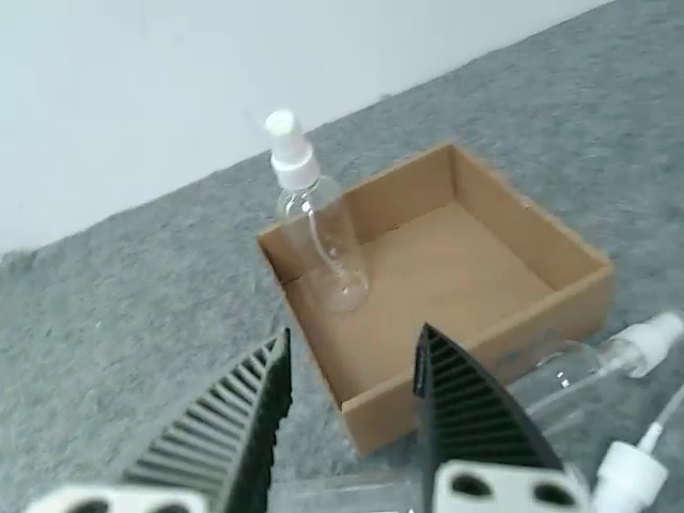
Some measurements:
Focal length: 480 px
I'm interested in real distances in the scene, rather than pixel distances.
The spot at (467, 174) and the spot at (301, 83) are 0.22 m apart.
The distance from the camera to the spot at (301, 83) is 0.49 m.
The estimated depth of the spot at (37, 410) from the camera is 0.36 m.
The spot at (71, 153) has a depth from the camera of 0.46 m.
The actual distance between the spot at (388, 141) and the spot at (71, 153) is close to 0.30 m.
